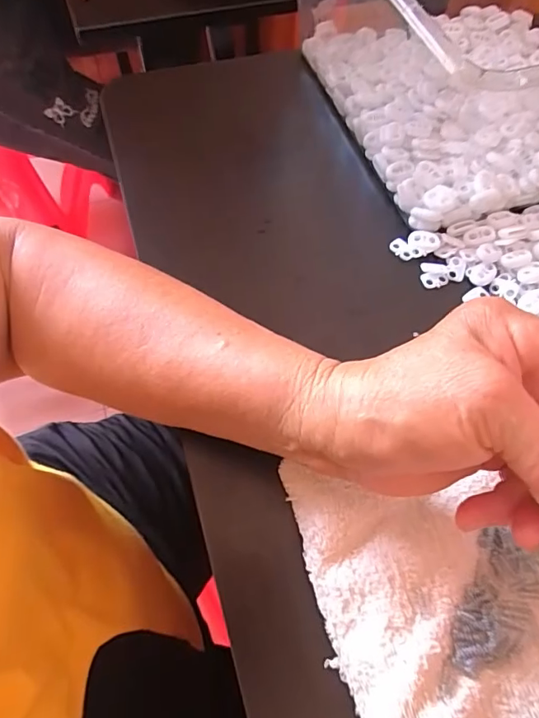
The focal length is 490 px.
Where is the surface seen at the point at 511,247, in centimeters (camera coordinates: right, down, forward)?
(17.5, -8.1, 33.4)

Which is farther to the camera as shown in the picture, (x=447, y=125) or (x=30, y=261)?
(x=447, y=125)

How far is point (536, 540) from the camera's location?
0.612 ft

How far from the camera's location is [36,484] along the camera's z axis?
28.0 cm

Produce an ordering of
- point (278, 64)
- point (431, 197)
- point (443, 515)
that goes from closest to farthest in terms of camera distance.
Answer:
point (443, 515) < point (431, 197) < point (278, 64)

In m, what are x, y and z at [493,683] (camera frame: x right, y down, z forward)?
(0.102, 0.144, 0.225)

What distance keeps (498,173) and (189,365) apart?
0.281 metres

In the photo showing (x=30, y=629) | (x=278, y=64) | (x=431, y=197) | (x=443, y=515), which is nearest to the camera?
(x=30, y=629)

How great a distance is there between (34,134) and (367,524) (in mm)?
773

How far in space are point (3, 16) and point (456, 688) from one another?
89.6 cm

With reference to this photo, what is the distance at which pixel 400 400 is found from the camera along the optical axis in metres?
0.182

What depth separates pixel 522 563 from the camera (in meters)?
0.243

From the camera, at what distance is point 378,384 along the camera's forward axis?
0.191 m

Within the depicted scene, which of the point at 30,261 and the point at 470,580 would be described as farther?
the point at 30,261

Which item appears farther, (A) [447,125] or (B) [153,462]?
(B) [153,462]

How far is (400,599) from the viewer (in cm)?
23.2

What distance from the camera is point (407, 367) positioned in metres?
0.188

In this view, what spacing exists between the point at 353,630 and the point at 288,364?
12.8 centimetres

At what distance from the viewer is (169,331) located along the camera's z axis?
0.793 ft

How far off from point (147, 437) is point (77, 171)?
593mm

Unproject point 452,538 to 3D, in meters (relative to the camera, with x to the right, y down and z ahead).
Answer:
(0.091, 0.088, 0.242)

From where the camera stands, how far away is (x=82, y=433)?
489 millimetres

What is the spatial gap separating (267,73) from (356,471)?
0.392 meters
